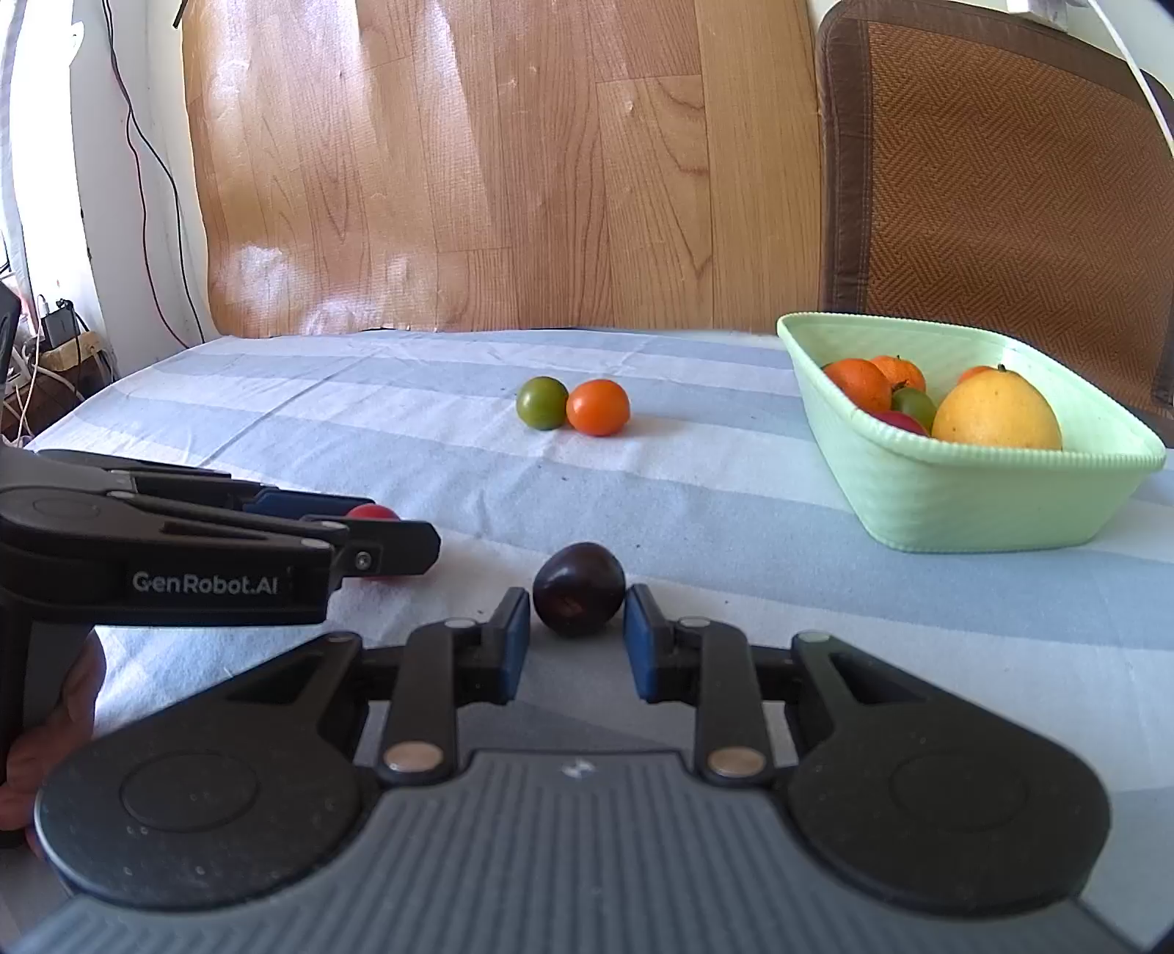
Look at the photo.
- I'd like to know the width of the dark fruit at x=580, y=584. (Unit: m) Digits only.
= 0.027
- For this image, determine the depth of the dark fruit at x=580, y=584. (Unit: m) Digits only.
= 0.140
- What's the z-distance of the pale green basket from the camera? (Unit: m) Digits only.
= 0.156
